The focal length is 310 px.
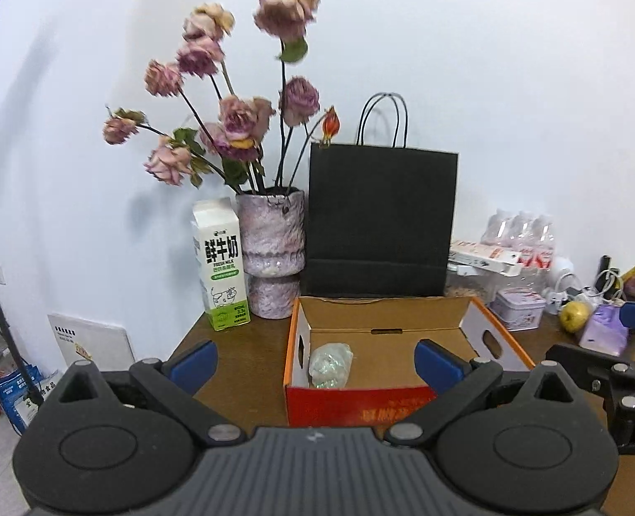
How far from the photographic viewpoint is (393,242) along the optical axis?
0.527 metres

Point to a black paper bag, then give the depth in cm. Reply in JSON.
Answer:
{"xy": [380, 222], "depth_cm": 52.0}

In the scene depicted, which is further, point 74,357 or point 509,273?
point 74,357

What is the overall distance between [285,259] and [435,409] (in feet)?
1.608

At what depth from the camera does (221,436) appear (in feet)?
0.184

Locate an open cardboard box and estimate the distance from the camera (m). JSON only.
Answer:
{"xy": [401, 404], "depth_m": 0.325}

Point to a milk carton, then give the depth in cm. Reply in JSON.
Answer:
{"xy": [221, 265], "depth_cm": 51.8}

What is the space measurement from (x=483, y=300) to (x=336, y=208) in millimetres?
347

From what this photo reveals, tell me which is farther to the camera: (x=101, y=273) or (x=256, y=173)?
(x=101, y=273)

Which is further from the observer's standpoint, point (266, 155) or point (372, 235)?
point (266, 155)

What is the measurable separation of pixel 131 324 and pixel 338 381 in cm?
69.8

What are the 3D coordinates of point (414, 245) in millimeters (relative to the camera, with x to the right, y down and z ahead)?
(169, -22, 523)

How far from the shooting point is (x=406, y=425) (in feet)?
0.199

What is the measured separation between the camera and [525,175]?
562mm

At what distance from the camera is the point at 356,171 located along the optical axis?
500mm

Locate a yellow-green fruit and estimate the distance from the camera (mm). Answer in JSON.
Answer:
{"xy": [574, 316], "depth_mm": 472}

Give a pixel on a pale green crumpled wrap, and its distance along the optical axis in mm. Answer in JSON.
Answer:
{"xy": [331, 365], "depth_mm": 392}

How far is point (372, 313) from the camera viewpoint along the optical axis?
21.20 inches

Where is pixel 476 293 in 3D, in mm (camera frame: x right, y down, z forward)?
(315, 68, 553)

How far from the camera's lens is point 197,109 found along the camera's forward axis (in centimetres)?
57.8

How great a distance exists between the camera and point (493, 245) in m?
0.581

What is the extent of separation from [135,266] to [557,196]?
42.35 inches
